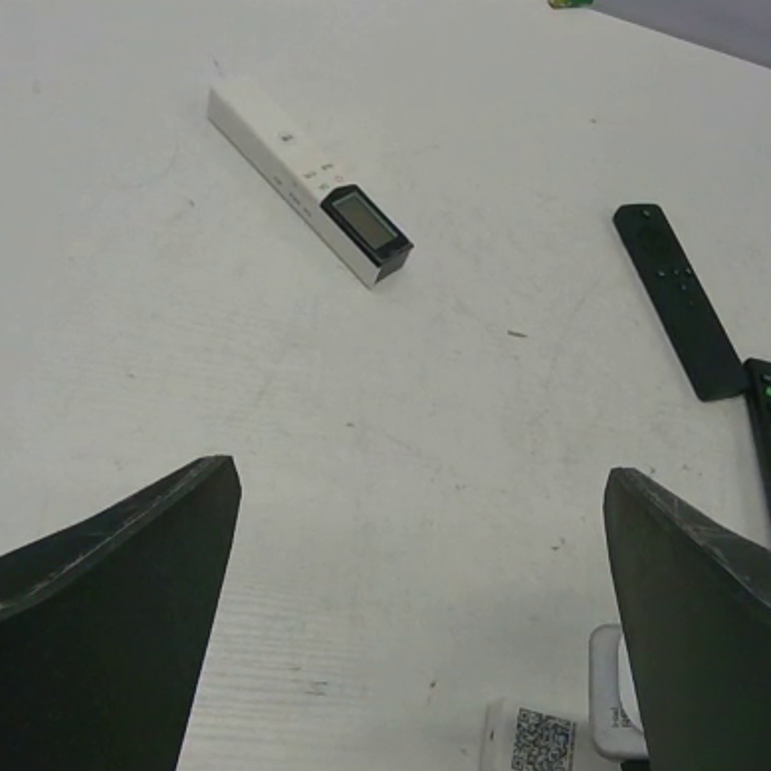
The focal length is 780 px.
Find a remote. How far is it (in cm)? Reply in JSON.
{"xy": [706, 351], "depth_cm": 49.9}
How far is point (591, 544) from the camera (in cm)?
41.8
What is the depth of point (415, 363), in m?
0.435
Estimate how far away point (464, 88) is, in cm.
55.7
